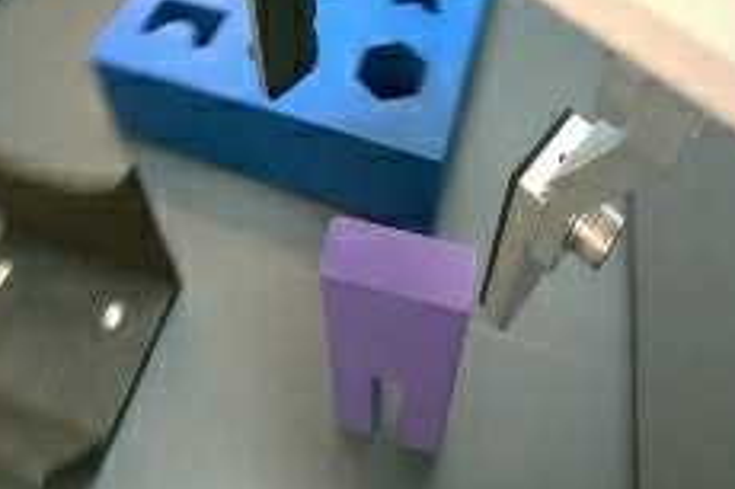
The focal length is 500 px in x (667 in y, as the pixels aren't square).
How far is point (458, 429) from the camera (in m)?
0.25
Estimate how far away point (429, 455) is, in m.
0.24
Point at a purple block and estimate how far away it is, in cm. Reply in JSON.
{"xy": [397, 305], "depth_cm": 17.0}
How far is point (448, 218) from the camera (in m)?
0.31
